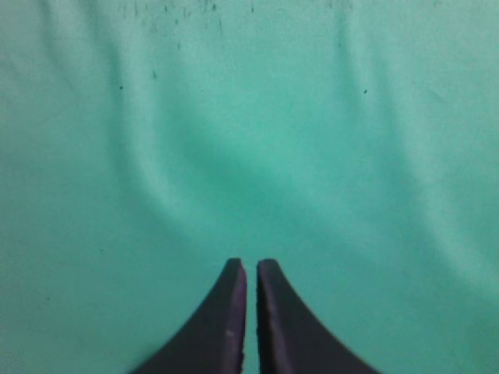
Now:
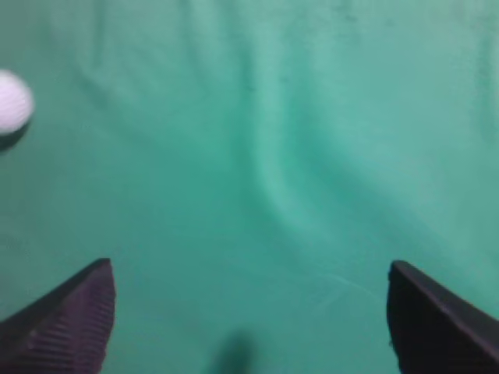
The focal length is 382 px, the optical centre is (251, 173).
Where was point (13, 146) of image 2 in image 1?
out of view
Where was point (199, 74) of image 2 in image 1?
[67, 78]
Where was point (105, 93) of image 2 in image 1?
out of view
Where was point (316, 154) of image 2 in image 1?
[195, 148]
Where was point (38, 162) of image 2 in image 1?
out of view
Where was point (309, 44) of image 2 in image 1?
[176, 38]
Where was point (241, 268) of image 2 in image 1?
[133, 273]
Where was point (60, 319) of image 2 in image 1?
on the gripper
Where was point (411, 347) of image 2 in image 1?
on the gripper
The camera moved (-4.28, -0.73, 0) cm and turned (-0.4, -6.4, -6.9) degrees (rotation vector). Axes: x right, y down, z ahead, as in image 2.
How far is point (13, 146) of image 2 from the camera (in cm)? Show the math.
Match in image 1: out of view, so can't triangulate
Estimated depth ≈ 25.9 cm
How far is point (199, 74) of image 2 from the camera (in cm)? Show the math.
Match in image 1: (67, 78)
Lens distortion: small
Corrected for the turn = (67, 78) rotated by (0.4, 6.4, 6.9) degrees = (129, 61)
Disparity in x = 129 - 199 = -70 px
Pixels from centre = 129 - 251 = -122 px
Depth = (focal length × move right - pixels from centre × move ahead) / disparity = (382 × (-4.28) - (-122) × 0) / (-70) = (-1634.96 - 0) / (-70) = -1634.96 / (-70) = 23.4 cm
